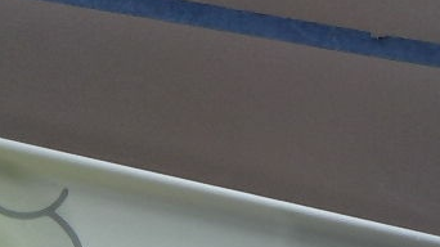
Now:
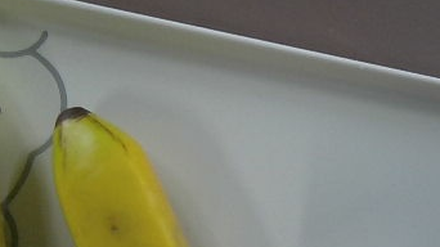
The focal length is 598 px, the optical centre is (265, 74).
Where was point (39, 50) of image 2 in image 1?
[58, 211]
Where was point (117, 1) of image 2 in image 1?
[145, 153]
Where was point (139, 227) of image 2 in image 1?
out of view
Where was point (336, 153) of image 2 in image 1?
out of view
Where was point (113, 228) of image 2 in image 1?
out of view
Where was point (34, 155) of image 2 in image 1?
out of view
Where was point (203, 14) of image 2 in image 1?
[240, 168]
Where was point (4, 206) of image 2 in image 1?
out of view
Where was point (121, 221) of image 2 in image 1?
out of view
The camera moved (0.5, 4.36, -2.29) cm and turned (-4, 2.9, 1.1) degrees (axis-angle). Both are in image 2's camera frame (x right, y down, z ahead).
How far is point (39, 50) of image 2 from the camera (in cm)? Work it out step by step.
In image 1: (58, 211)
Lens distortion: small
With the camera's turn undone = (58, 211) rotated by (4, -2.9, -1.1) degrees = (29, 174)
Parallax in y = 174 - 50 = 124 px
Pixels from centre = 174 - 74 = 100 px
Depth = (focal length * move down - pixels from centre * move ahead) / parallax = (598 * 4.36 - 100 * (-2.29)) / 124 = (2607.28 - (-229)) / 124 = 2836.28 / 124 = 22.9 cm
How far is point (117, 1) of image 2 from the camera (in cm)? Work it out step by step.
In image 1: (145, 153)
Lens distortion: small
With the camera's turn undone = (145, 153) rotated by (4, -2.9, -1.1) degrees = (115, 114)
Parallax in y = 114 - 1 = 113 px
Pixels from centre = 114 - 74 = 40 px
Depth = (focal length * move down - pixels from centre * move ahead) / parallax = (598 * 4.36 - 40 * (-2.29)) / 113 = (2607.28 - (-91.6)) / 113 = 2698.88 / 113 = 23.9 cm
